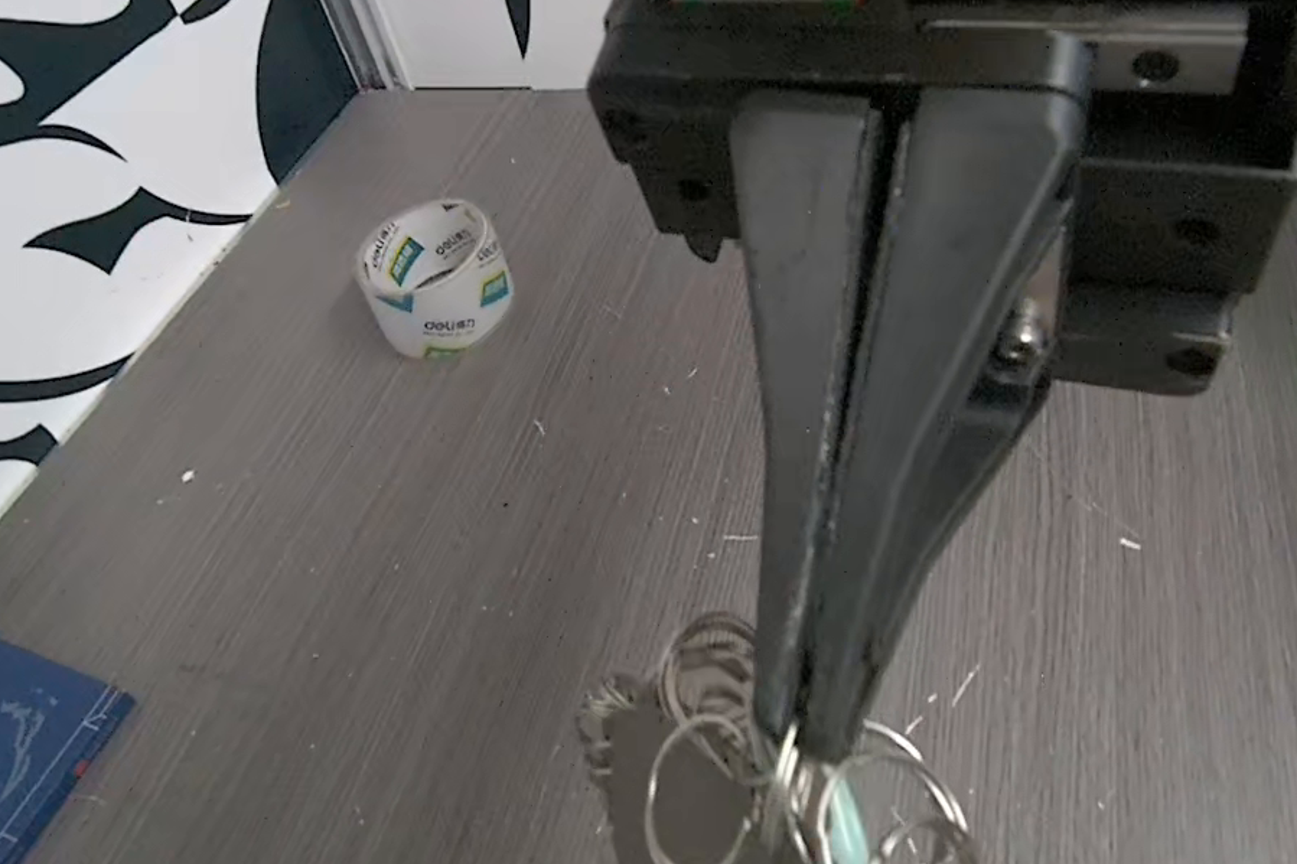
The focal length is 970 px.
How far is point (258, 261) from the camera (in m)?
0.70
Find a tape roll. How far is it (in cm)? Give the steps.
Pixel: (429, 263)
Endpoints: (370, 308), (501, 250)
Apparent span = √((501 - 370)² + (308 - 250)²) = 143 px
Physical span ≈ 8.3 cm
Depth = focal length × physical span / apparent span = 970 × 8.3 / 143 = 56.3 cm
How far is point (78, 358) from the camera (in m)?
0.65
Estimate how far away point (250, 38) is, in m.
0.77
